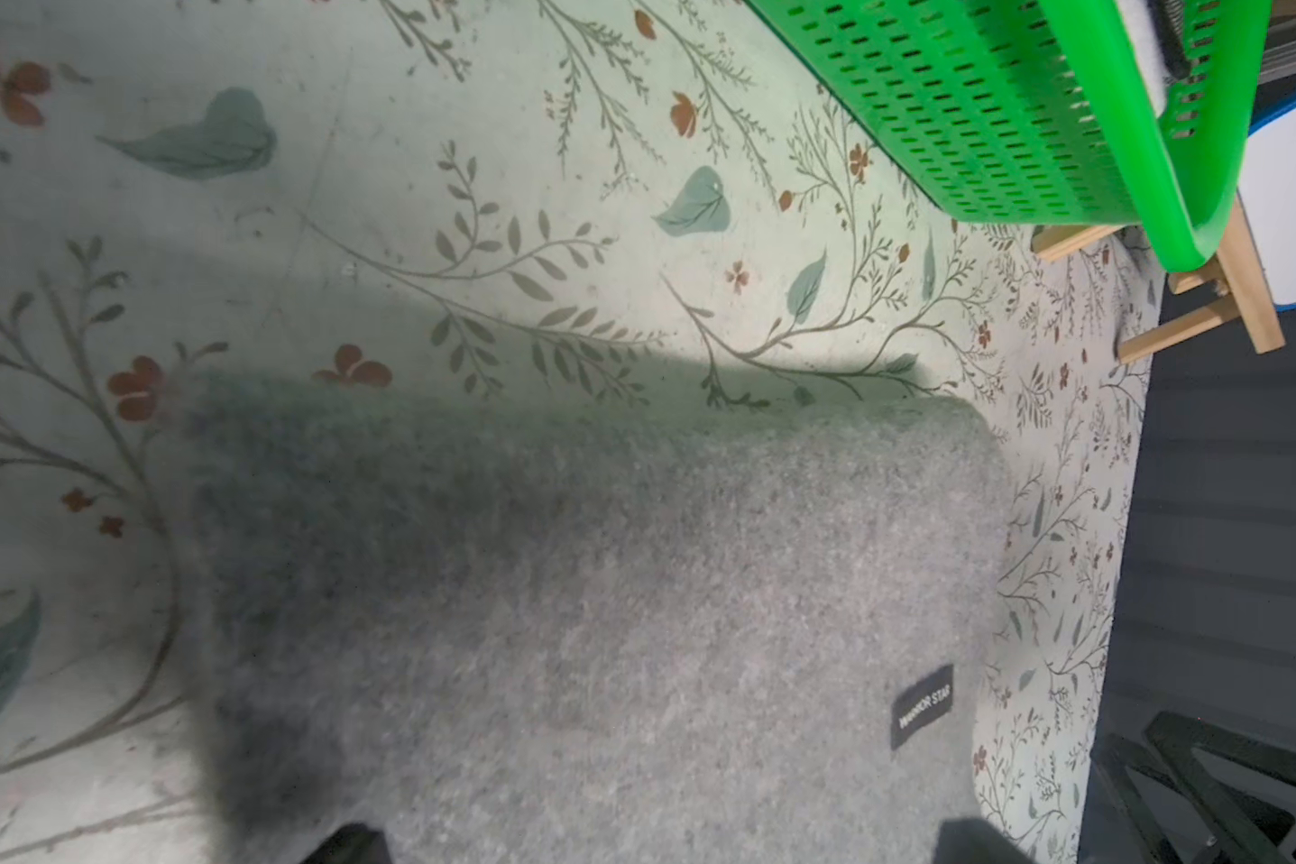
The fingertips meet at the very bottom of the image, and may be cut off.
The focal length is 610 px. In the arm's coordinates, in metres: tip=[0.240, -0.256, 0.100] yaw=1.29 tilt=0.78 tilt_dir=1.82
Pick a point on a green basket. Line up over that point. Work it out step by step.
Green basket: pixel (978, 63)
Spot straight below the gripper: (499, 727)
Error right in the image: about 0.140 m
Error up in the image: about 0.163 m
Image right, in the arm's axes = (cos(yaw), sin(yaw)) = (cos(1.29), sin(1.29)) = (0.277, 0.961)
Image up, in the arm's axes = (-sin(yaw), cos(yaw)) = (-0.961, 0.277)
Move = error right * image right + error up * image up = 0.140 * (0.277, 0.961) + 0.163 * (-0.961, 0.277) = (-0.118, 0.180) m
New position = tip + move = (0.240, -0.256) + (-0.118, 0.180) = (0.122, -0.076) m
Length of the move = sqrt((-0.118)^2 + 0.180^2) = 0.215 m
Lined up before the move (within 0.02 m)? 0.215 >= 0.02, so no
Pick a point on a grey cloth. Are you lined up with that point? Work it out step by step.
Grey cloth: pixel (641, 630)
Spot straight below the gripper: (499, 727)
Error right in the image: about 0.036 m
Error up in the image: about 0.016 m
Image right, in the arm's axes = (cos(yaw), sin(yaw)) = (cos(1.29), sin(1.29)) = (0.277, 0.961)
Image up, in the arm's axes = (-sin(yaw), cos(yaw)) = (-0.961, 0.277)
Move = error right * image right + error up * image up = 0.036 * (0.277, 0.961) + 0.016 * (-0.961, 0.277) = (-0.005, 0.039) m
New position = tip + move = (0.240, -0.256) + (-0.005, 0.039) = (0.235, -0.217) m
Length of the move = sqrt((-0.005)^2 + 0.039^2) = 0.039 m
Lined up (within 0.02 m)? 0.039 >= 0.02, so no
